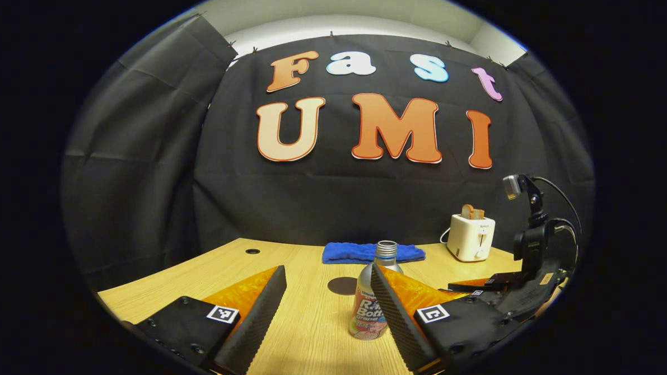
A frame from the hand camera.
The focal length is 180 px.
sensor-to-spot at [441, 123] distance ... 62 centimetres.
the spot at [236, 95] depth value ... 74 centimetres.
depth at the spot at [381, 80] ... 65 centimetres.
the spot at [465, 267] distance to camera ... 39 centimetres.
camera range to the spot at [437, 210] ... 65 centimetres.
